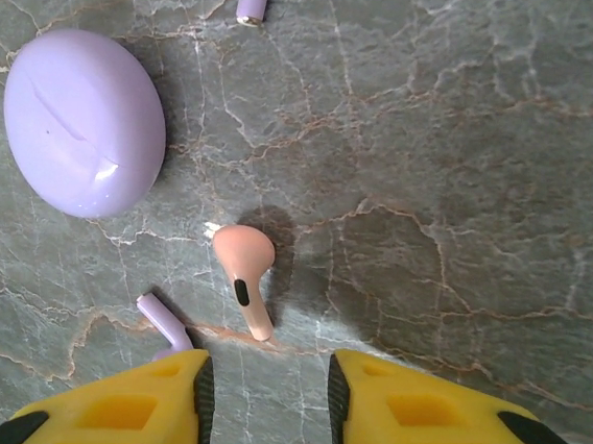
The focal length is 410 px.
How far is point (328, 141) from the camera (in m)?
0.09
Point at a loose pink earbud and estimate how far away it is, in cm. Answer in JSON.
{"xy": [244, 265], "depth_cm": 9.8}
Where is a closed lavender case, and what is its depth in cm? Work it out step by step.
Location: (85, 121)
Endpoints: (69, 30), (100, 217)
Apparent size = sqrt((100 - 69)^2 + (217 - 30)^2) = 190 px
Real size ≈ 4.8 cm
Distance = focal length * real size / apparent size = 410 * 4.8 / 190 = 10.4 cm
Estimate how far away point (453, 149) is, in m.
0.08
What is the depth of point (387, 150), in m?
0.09
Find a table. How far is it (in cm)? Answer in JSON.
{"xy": [453, 176], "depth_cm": 8.3}
